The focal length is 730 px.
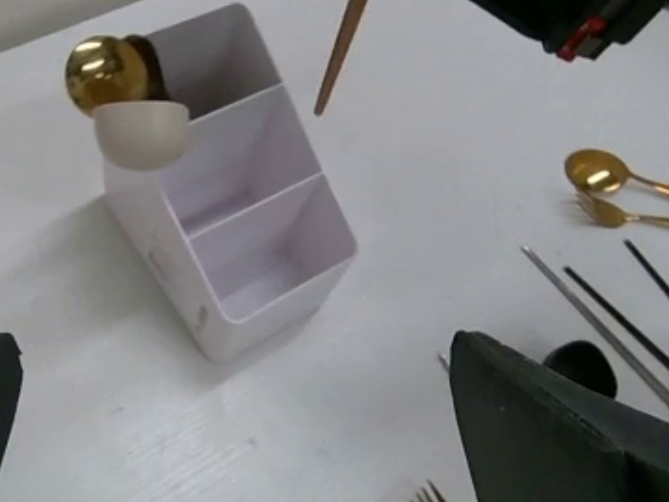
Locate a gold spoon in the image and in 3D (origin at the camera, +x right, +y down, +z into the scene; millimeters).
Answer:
[103,75], at (-110, -84, 338)

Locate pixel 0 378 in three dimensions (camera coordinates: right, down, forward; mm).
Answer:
(-65, 25, 134)

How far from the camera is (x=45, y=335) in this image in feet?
1.381

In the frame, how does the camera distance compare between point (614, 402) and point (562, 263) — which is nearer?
point (614, 402)

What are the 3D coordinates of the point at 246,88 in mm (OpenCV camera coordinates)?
(-53, -97, 435)

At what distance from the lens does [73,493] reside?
0.385m

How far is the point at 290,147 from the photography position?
1.404 feet

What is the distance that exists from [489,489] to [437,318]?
374 millimetres

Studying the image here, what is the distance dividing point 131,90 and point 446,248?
26.5 cm

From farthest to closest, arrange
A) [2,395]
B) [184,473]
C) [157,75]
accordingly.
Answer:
[184,473]
[157,75]
[2,395]

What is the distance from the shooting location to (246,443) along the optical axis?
0.425 m

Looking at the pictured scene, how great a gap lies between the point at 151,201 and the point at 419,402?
212mm

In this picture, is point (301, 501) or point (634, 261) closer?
point (301, 501)

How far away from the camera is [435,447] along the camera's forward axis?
45.8cm

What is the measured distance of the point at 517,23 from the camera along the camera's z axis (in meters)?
0.283

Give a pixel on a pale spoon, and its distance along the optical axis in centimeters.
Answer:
[145, 132], 32.7 centimeters

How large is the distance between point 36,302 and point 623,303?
16.11 inches

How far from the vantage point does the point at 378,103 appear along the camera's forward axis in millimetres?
578

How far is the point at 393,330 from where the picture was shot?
0.488 meters
